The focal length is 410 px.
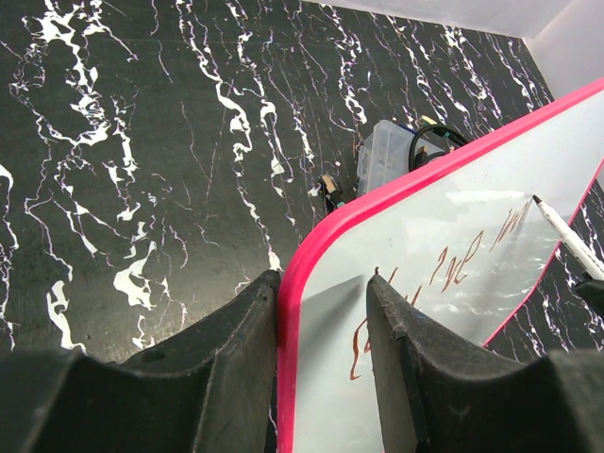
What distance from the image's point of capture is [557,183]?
0.940 feet

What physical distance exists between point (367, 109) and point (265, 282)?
1.506ft

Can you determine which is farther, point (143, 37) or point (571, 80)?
point (571, 80)

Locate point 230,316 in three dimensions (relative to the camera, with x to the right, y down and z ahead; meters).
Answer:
(-0.017, 0.022, 0.099)

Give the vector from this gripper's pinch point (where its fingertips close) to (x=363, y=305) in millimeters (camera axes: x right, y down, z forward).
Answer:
(17, 12, 11)

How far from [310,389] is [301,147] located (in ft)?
1.113

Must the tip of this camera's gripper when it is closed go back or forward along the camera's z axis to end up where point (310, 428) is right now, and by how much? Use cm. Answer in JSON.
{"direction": "forward", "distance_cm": 3.8}

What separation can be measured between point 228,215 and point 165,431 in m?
0.350

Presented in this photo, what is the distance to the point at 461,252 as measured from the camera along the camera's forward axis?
0.696 feet

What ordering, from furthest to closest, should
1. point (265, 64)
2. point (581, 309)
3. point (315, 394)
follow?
point (581, 309) > point (265, 64) > point (315, 394)

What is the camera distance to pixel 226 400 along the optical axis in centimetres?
7.0

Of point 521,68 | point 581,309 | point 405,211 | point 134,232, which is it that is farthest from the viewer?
point 521,68

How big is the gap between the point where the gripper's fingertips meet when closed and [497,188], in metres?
0.115

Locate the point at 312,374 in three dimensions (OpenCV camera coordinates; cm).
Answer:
(0.4, 5.8, 16.0)

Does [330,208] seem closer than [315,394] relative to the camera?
No

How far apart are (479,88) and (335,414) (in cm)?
66.2

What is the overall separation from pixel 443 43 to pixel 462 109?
138 mm

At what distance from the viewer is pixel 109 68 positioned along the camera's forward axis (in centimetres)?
40.3

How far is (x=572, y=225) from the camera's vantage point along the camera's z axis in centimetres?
65.7

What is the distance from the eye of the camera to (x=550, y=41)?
2.740ft

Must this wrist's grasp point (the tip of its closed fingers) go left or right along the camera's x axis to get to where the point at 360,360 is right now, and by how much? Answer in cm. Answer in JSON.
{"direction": "right", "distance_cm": 2.0}

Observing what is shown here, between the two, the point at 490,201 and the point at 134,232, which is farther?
the point at 134,232

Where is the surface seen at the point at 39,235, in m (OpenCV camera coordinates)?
(-0.201, 0.007, 0.323)

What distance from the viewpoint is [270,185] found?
430 millimetres

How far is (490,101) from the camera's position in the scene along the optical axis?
0.689 metres

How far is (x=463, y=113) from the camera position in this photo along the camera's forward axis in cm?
63.9

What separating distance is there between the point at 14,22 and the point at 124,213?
0.664ft
